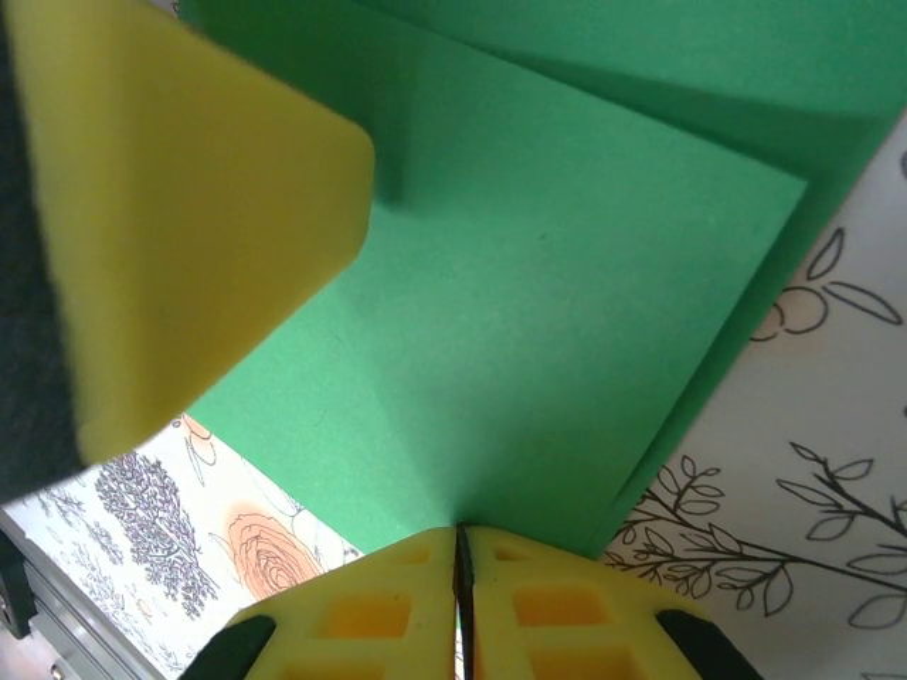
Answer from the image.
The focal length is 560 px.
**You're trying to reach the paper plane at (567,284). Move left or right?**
right

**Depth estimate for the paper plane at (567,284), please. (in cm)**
6.6 centimeters

